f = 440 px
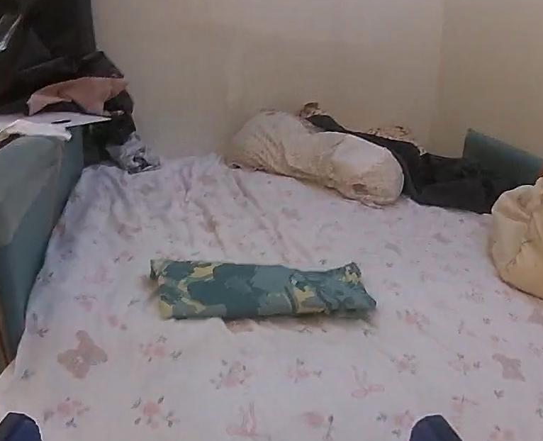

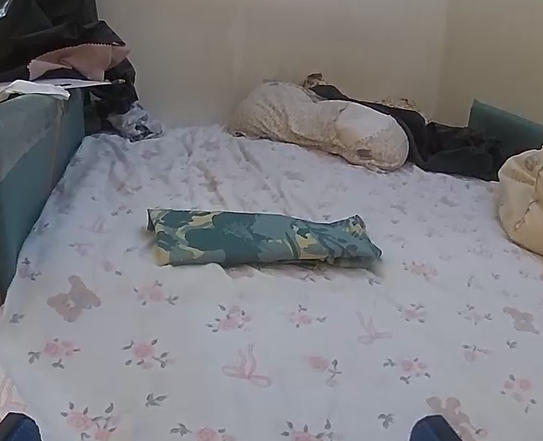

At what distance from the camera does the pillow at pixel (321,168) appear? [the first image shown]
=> 1.35 meters
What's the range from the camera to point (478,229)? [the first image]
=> 1.19 meters
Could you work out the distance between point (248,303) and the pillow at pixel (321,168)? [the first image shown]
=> 0.81 meters
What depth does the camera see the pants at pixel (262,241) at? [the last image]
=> 0.61 meters
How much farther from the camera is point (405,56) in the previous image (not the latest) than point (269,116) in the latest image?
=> 0.38 meters
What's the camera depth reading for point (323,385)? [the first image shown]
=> 0.51 meters
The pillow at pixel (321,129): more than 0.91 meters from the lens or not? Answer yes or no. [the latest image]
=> yes
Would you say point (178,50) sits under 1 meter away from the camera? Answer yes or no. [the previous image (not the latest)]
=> no
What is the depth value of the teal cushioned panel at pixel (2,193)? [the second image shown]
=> 0.43 meters
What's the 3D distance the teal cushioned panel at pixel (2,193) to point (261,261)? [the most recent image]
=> 0.36 meters
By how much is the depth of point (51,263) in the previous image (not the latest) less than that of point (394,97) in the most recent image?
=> 1.20 meters
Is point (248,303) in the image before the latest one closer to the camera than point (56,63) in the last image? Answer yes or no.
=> yes
